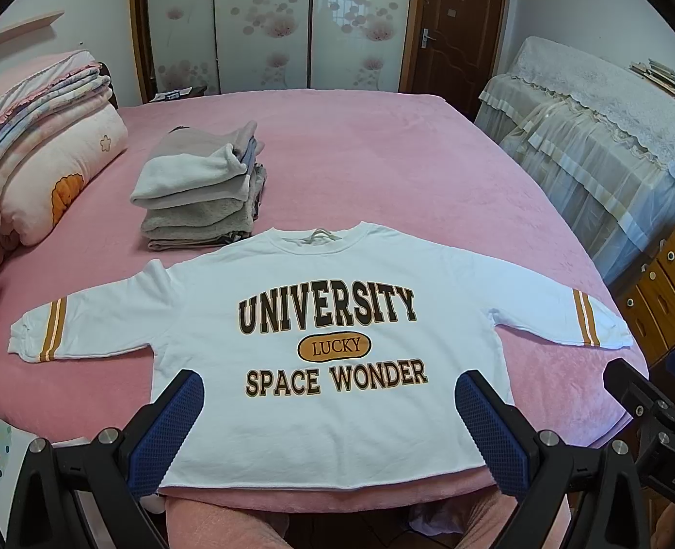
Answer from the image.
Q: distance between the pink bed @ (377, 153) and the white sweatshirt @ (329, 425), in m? roughly 0.735 metres
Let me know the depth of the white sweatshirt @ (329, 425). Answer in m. roughly 0.319 metres
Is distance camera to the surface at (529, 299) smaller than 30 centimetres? no
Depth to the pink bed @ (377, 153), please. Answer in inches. roughly 32.0 inches
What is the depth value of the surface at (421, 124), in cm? roughly 104.6 centimetres
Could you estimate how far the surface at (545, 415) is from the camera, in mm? roughly 330 millimetres
